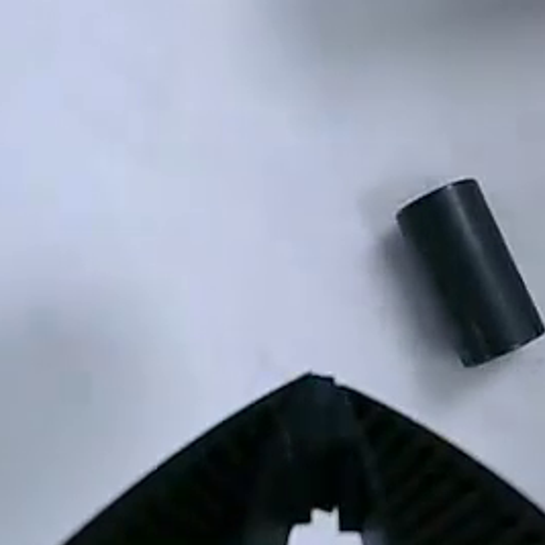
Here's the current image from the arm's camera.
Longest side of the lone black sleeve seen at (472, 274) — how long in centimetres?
3.5 cm.

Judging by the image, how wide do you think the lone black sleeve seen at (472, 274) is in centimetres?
Approximately 1.7 cm.

